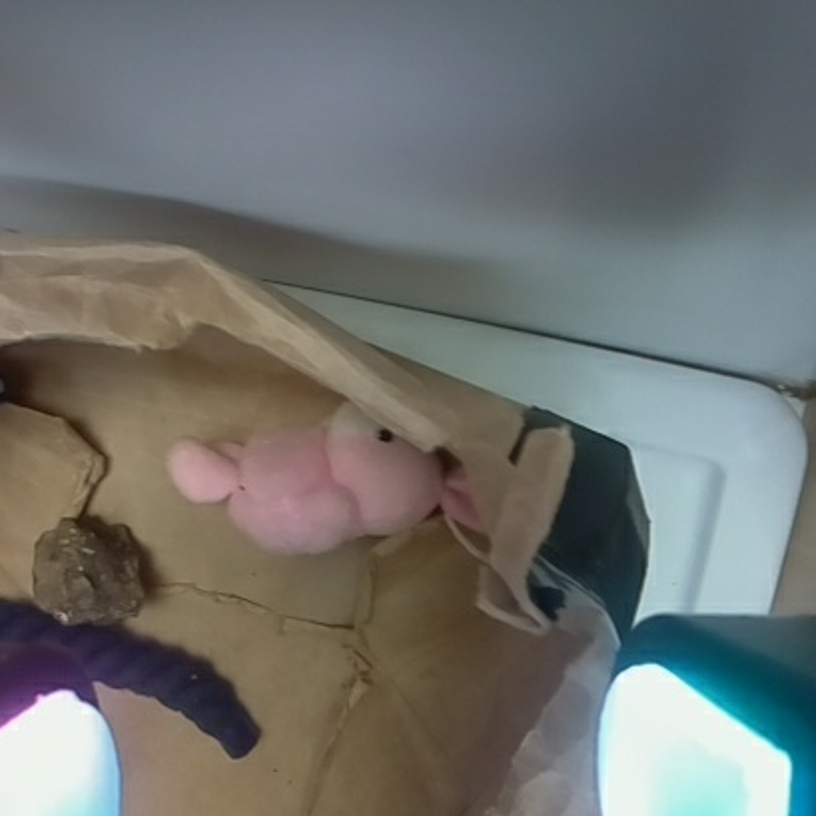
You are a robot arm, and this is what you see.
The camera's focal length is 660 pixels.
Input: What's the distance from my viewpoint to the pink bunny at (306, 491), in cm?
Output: 17.9cm
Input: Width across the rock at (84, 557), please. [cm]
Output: 3.2cm
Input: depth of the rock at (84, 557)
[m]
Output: 0.205m
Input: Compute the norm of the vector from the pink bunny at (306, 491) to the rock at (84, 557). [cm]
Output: 7.8cm
